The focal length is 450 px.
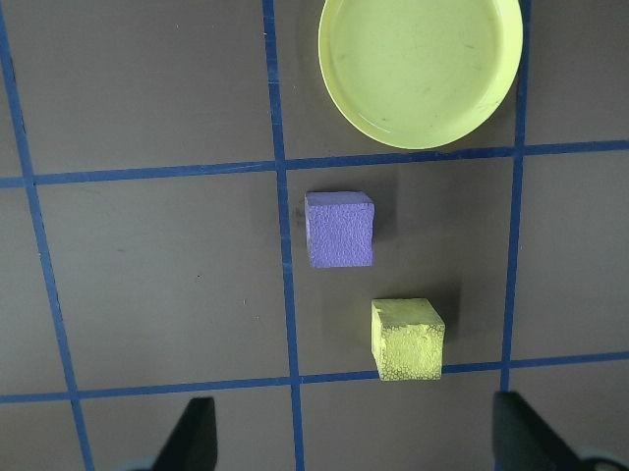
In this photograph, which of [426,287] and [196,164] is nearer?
[196,164]

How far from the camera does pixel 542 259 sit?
48.4 cm

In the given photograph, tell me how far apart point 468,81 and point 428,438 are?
1.312ft

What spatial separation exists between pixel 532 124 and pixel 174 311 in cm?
41.2

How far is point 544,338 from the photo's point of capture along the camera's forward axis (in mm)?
508

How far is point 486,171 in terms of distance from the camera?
0.456 metres

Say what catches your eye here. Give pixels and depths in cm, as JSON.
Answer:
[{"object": "yellow plate", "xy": [422, 68], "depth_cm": 42.7}]

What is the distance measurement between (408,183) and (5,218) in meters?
0.403

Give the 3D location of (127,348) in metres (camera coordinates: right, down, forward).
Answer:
(-0.207, 0.123, 0.491)

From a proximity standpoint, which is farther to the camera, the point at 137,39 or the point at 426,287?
the point at 426,287

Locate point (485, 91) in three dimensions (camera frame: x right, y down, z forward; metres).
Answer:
(0.157, -0.135, 0.429)

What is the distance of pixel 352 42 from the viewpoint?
1.373ft

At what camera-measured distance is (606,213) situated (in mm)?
474

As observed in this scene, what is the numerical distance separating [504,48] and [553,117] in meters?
0.087

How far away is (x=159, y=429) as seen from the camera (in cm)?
51.8

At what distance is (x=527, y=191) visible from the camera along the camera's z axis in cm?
46.4

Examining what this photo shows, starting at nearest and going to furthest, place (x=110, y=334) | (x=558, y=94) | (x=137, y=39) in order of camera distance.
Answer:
(x=137, y=39)
(x=558, y=94)
(x=110, y=334)

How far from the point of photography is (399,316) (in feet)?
1.467
